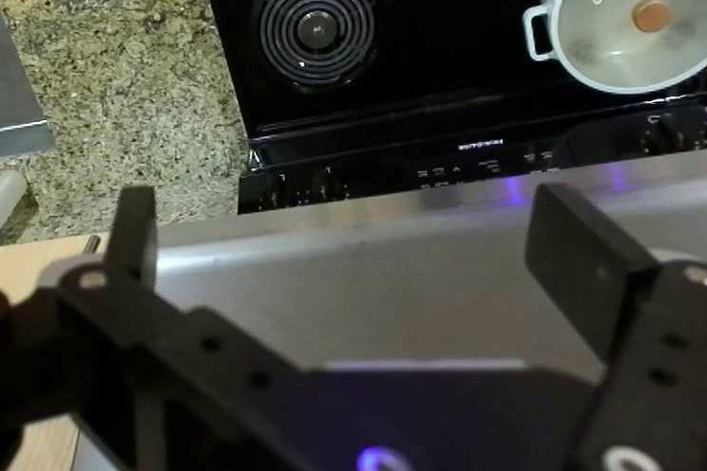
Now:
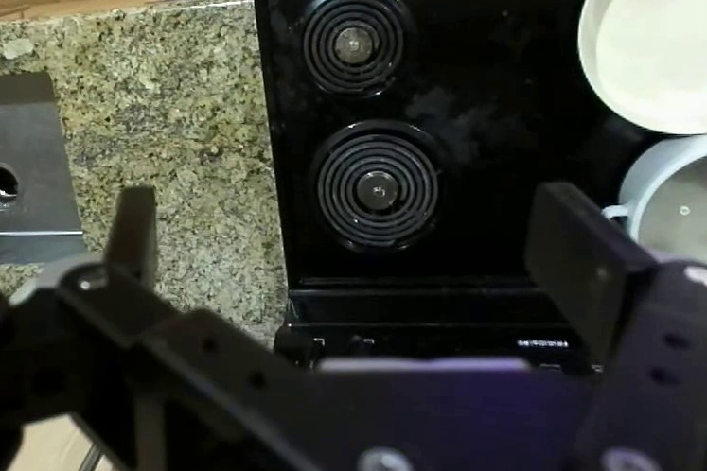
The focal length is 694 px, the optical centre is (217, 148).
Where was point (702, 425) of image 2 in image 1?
on the gripper
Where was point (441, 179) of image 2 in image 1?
[375, 9]
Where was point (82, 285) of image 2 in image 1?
on the gripper
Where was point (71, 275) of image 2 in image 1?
on the gripper
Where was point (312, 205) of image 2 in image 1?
[258, 55]
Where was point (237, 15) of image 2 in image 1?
out of view
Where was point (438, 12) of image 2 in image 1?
out of view
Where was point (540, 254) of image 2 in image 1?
on the gripper
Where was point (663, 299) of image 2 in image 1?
on the gripper
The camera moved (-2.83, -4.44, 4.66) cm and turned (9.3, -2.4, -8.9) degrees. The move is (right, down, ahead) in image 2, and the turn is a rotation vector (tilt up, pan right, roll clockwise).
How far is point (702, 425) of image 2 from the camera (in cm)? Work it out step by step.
In image 1: it moves with the camera, so can't triangulate
Depth: about 7.7 cm
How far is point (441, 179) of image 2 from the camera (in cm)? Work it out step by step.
In image 1: (375, 9)
Lens distortion: small
With the camera's turn undone = (375, 9) rotated by (-9.3, 2.4, 8.9) degrees = (414, 150)
Parallax in y = 150 - 179 = -29 px
Pixels from centre = 150 - 148 = 2 px
Depth = (focal length * move down - pixels from centre * move ahead) / parallax = (694 * (-4.44) - 2 * 4.66) / (-29) = (-3081.36 - 9.32) / (-29) = -3090.68 / (-29) = 106.6 cm
